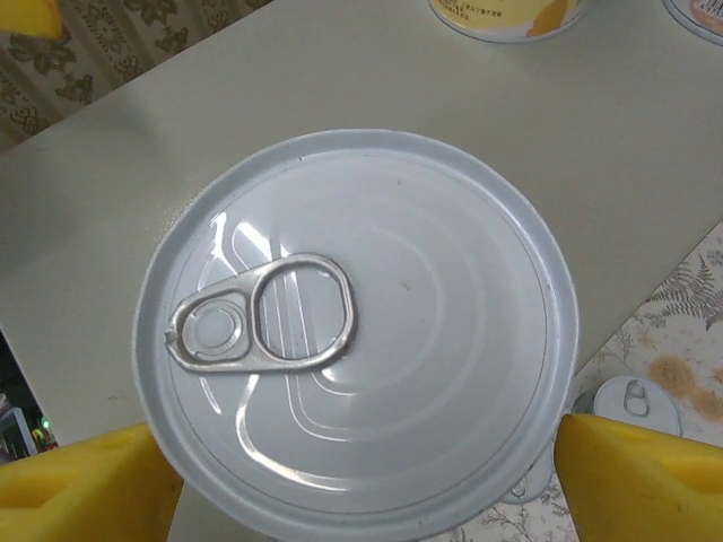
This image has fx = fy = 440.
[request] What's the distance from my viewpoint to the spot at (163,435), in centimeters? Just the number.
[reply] 7.4
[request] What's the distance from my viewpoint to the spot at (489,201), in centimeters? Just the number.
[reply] 8.6
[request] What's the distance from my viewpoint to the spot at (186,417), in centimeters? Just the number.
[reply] 7.6
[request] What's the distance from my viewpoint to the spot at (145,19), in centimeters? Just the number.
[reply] 56.0
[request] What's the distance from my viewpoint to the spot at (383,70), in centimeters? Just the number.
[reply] 18.8
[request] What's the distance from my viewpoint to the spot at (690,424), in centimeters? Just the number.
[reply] 43.9
